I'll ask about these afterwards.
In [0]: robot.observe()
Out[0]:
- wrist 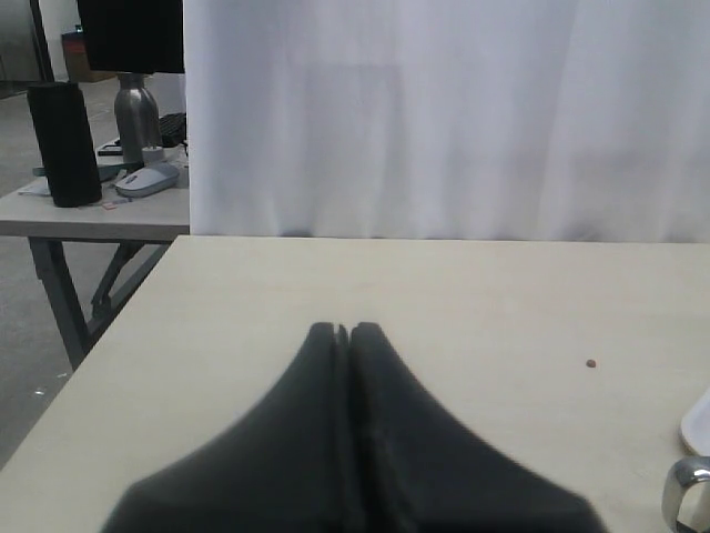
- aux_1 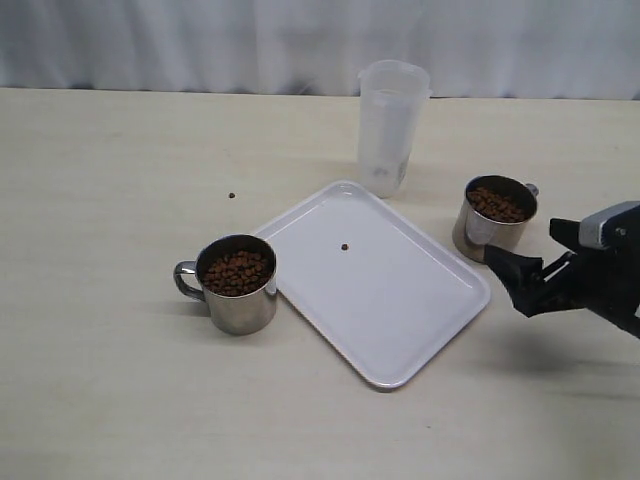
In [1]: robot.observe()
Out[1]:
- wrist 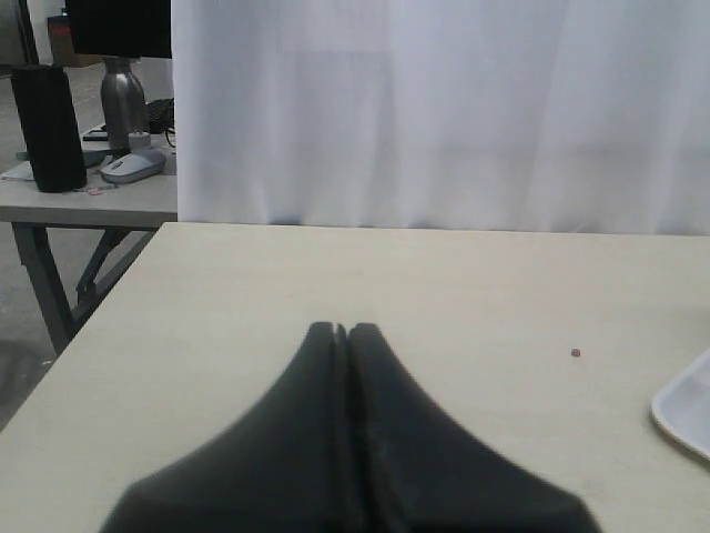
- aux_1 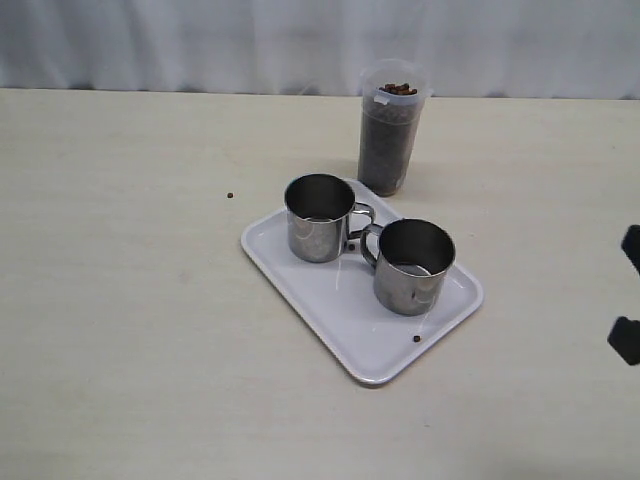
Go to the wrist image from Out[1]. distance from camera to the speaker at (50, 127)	830 mm.
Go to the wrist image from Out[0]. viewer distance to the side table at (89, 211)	868 mm.
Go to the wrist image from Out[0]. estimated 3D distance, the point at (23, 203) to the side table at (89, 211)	124 mm.
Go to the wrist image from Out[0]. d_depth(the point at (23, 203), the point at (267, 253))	222 mm.
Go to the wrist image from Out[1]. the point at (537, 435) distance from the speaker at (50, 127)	794 mm.
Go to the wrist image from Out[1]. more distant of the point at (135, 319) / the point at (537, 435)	The point at (135, 319).
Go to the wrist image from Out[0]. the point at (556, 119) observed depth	630 mm.
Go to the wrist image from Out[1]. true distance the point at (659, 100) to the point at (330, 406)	677 mm.
